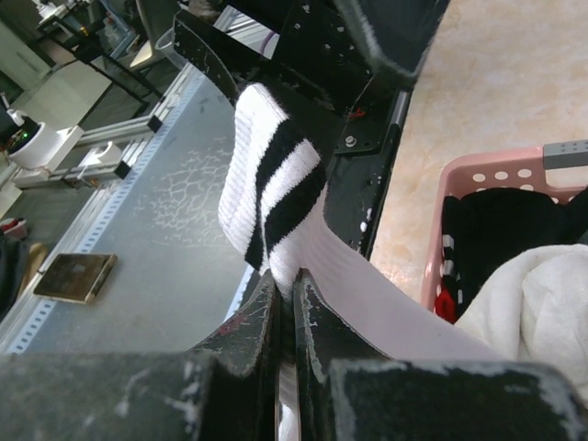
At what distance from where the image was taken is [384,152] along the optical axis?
1.483 ft

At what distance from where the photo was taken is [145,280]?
0.53m

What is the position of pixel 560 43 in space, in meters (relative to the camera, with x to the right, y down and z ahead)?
(0.286, -0.190, 0.417)

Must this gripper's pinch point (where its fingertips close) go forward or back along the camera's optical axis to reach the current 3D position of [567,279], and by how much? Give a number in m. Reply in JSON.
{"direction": "forward", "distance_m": 0.032}

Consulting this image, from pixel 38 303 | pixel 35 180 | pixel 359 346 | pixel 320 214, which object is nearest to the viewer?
pixel 359 346

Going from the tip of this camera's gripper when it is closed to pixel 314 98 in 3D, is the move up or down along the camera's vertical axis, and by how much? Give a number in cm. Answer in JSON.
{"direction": "up", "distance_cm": 8.4}

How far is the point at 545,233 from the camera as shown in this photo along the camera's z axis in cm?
25.7

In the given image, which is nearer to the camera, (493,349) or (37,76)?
(493,349)

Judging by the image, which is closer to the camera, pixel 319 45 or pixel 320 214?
pixel 320 214

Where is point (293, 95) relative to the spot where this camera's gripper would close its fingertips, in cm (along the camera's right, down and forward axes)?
(0.1, -8.4, 5.0)

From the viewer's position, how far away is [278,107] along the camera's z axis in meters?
0.14

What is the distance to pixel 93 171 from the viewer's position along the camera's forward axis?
2.563ft

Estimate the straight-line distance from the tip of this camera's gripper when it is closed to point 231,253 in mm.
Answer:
332

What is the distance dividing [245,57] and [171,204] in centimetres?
44.0

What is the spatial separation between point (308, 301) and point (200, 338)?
0.34m

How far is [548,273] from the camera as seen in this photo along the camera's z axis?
0.19m

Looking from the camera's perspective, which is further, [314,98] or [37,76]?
[37,76]

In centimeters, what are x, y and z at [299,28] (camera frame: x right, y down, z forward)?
(0.3, -9.1, 18.8)

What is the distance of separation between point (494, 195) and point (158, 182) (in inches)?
21.11

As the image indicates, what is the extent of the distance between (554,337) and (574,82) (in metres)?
0.31

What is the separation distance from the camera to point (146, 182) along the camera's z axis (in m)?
0.69

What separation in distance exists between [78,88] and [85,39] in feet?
3.55

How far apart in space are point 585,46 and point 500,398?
50.2 centimetres

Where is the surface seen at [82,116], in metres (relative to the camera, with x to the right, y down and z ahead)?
(-2.055, -1.011, 3.875)

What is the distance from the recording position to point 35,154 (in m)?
0.89

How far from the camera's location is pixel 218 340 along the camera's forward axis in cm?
8.2

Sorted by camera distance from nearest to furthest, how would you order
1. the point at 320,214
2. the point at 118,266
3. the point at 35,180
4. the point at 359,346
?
the point at 359,346
the point at 320,214
the point at 118,266
the point at 35,180
